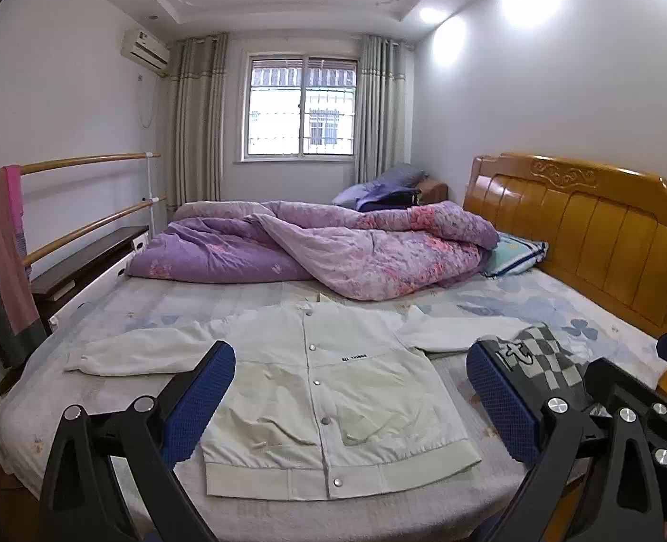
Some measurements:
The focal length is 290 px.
**Question:** From where this photo was taken, how far away is the spot at pixel 357,129? Answer in a sentence.
**Answer:** Relative to the camera, the spot at pixel 357,129 sits at a depth of 3.210 m.

**Question:** What's the range from the camera to the purple floral duvet at 341,250? Answer in a sentence.
**Answer:** In camera coordinates, the purple floral duvet at 341,250 has a depth of 1.095 m.

**Question:** closest to cam between the white button-front jacket at 332,397 and the wooden headboard at 598,236? Answer in a sentence.
**Answer:** Of the wooden headboard at 598,236 and the white button-front jacket at 332,397, the one nearer the lens is the white button-front jacket.

**Question:** Which of the spot at pixel 341,440 and the pillow at 517,250 is at the greater distance from the camera? Answer in a sentence.
**Answer:** Seen from the camera, of the spot at pixel 341,440 and the pillow at 517,250 the further one is the pillow at 517,250.

**Question:** Is the grey-and-white checked sweater at 541,359 nearer than 1 m to the camera or not?
**Answer:** yes

**Question:** How far into the scene is the spot at pixel 354,167, counting from the camera? Answer in a sentence.
**Answer:** Along the camera's viewing axis, the spot at pixel 354,167 is 3.404 m out.

**Question:** What's the range from the camera to the spot at pixel 327,72? Answer in a sentence.
**Answer:** The spot at pixel 327,72 has a depth from the camera of 3.082 m.

**Question:** At what distance from the camera does the spot at pixel 302,270 appear? Answer in a sentence.
**Answer:** The camera's distance to the spot at pixel 302,270 comes out to 1.106 m.

